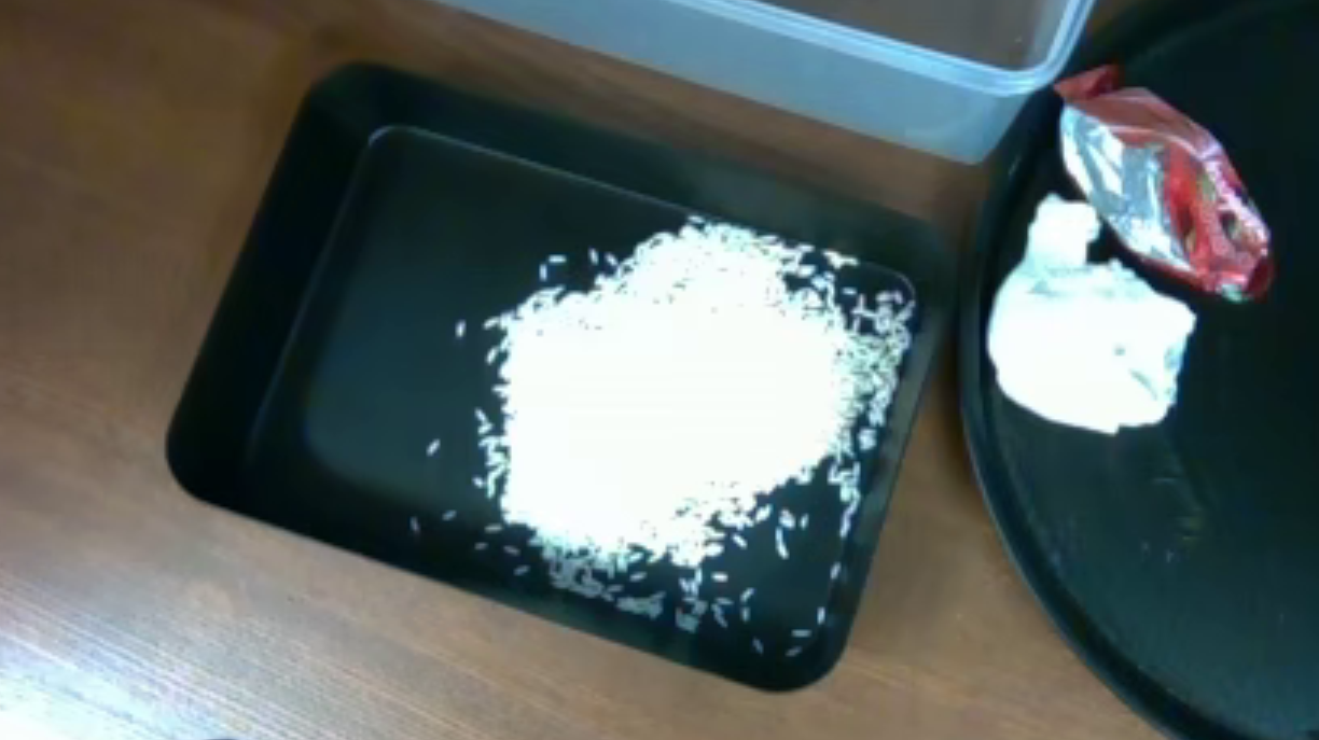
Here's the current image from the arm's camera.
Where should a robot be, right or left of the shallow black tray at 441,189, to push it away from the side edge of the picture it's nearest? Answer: left
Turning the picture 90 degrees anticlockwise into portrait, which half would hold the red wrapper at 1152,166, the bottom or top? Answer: top
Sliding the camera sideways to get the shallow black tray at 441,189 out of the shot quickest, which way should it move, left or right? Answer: right
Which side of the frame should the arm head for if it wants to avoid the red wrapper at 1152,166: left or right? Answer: left
